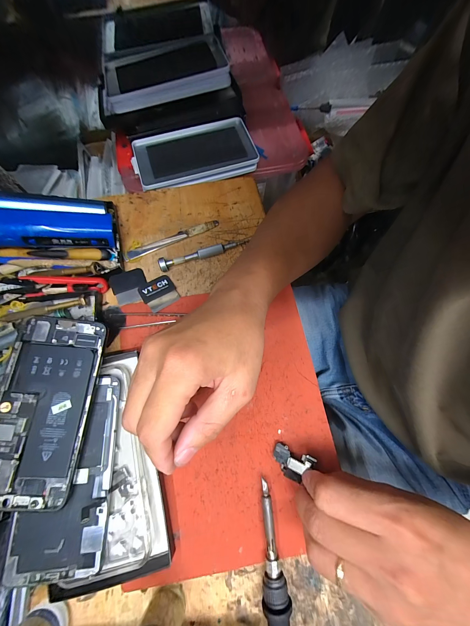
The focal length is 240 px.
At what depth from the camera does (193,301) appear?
0.278 metres

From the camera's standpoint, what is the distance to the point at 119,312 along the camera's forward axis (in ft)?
0.888

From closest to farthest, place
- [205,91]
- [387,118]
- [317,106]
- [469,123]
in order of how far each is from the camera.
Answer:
[469,123]
[387,118]
[205,91]
[317,106]

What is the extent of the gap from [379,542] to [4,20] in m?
0.885

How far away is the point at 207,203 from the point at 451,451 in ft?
1.470

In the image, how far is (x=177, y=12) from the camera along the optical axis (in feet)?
1.203

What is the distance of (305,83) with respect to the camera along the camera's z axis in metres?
0.430

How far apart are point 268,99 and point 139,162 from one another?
274mm

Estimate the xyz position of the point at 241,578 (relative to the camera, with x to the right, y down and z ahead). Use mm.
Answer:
(5, 226, 201)

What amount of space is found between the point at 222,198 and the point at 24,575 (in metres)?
0.418

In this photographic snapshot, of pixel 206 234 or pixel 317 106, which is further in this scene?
pixel 317 106

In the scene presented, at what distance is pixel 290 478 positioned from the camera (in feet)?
0.721

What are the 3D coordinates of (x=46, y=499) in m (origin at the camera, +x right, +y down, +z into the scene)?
(-0.153, 0.152, 0.193)

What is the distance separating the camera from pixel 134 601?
19.5cm

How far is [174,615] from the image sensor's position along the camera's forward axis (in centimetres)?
17.9

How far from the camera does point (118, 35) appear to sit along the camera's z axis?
34.5cm

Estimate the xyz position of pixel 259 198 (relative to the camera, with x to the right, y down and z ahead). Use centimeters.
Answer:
(3.4, -16.0, 33.1)

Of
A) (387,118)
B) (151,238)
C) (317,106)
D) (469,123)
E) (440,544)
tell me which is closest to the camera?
(440,544)

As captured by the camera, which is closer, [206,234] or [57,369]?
[57,369]

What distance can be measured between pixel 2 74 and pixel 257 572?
900 mm

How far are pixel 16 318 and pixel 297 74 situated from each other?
573 mm

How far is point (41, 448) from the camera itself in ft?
0.649
